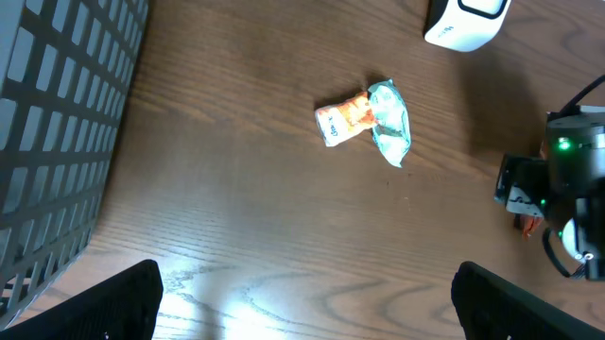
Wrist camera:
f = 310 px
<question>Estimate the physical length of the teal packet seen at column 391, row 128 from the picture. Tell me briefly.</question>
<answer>Best guess, 11.9 cm.</answer>
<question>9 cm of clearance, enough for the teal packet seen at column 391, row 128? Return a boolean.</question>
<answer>True</answer>
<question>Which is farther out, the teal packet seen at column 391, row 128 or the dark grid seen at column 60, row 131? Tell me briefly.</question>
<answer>Farther: the teal packet</answer>
